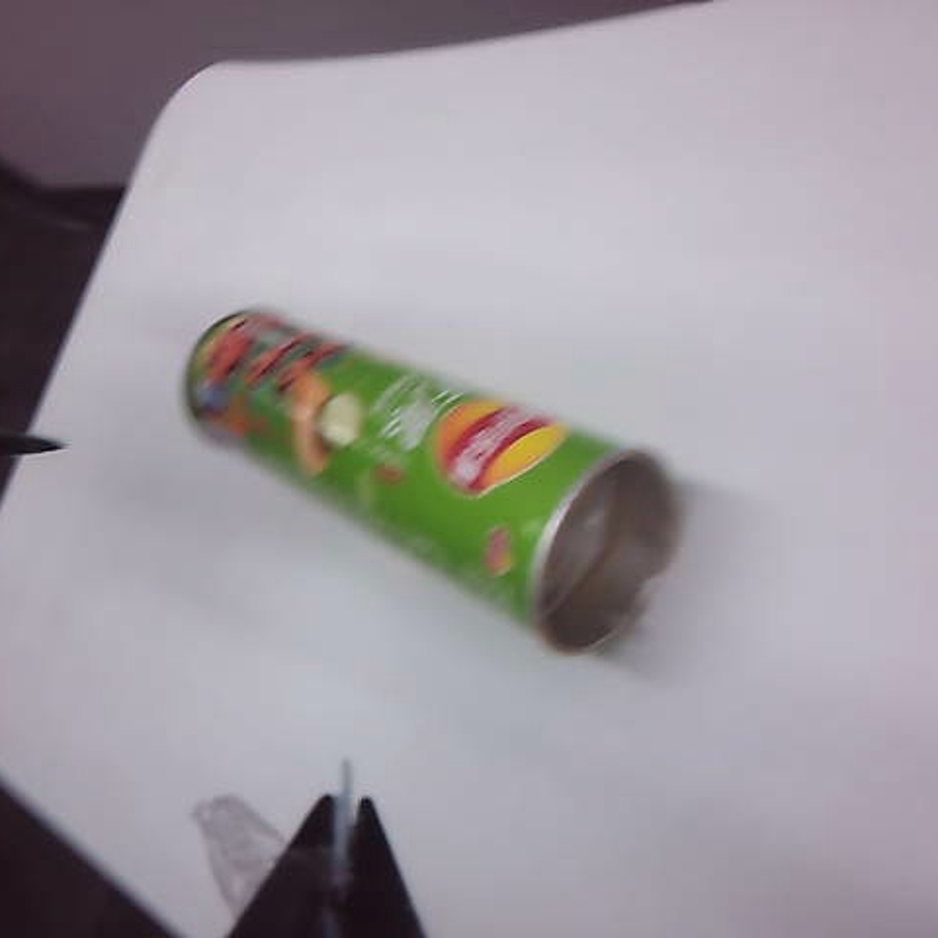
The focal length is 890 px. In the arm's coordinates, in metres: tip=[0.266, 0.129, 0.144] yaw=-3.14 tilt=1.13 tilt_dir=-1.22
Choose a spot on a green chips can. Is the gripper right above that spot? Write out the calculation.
Green chips can: pixel (554, 518)
Going straight down, the gripper lands at: (833, 884)
Gap right in the image ≈ -0.042 m
Gap up in the image ≈ 0.091 m
Image right, in the arm's axes = (cos(yaw), sin(yaw)) = (cos(-3.14), sin(-3.14)) = (-1.000, -0.002)
Image up, in the arm's axes = (-sin(yaw), cos(yaw)) = (0.002, -1.000)
Move = gap right · image right + gap up · image up = -0.042 · (-1.000, -0.002) + 0.091 · (0.002, -1.000) = (0.042, -0.091) m
Target = tip + move = (0.266, 0.129) + (0.042, -0.091) = (0.308, 0.038) m
Length of the move = √(0.042² + (-0.091)²) = 0.100 m
Lined up (within 0.02 m)? 0.100 ≥ 0.02, so no
